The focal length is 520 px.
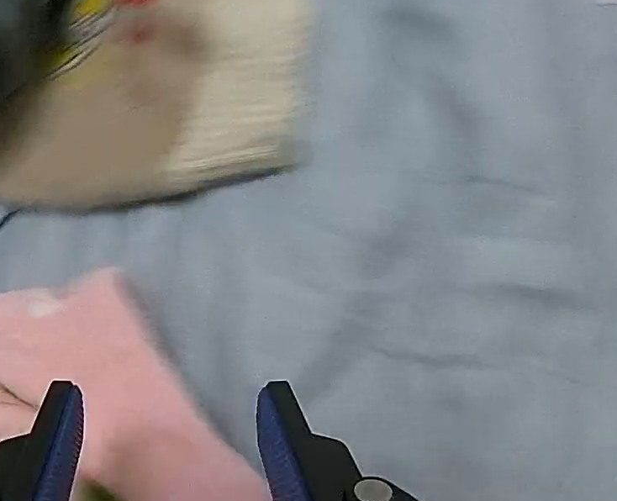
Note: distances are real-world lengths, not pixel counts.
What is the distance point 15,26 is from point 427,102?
0.20m

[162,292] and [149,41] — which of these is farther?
[149,41]

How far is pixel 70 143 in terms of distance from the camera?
9.14 inches

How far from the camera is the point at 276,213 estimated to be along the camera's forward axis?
0.20 m

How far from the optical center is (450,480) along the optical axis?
160 mm

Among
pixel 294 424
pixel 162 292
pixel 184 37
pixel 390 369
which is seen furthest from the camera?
pixel 184 37

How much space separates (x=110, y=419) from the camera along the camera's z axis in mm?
165

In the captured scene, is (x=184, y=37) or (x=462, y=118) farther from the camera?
(x=184, y=37)

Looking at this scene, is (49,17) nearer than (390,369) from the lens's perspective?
No

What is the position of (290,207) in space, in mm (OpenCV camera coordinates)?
(-7, -17, 201)

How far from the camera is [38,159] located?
9.25 inches

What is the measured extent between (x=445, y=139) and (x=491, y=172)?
22 millimetres

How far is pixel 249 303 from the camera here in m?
0.19

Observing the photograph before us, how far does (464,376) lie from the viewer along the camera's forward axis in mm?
169

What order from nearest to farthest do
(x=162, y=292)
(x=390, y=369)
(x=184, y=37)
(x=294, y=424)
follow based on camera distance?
(x=294, y=424) → (x=390, y=369) → (x=162, y=292) → (x=184, y=37)

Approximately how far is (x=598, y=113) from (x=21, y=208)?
28.3 cm

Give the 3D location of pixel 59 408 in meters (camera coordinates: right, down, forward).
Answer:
(-0.050, 0.033, 0.093)

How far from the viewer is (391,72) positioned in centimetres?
21.2

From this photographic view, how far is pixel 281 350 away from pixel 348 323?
26mm

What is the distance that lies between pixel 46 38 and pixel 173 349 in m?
0.21

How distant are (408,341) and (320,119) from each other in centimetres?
9.8

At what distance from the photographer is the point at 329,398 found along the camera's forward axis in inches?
6.90

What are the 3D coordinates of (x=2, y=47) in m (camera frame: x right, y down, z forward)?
(-0.147, -0.105, 0.211)
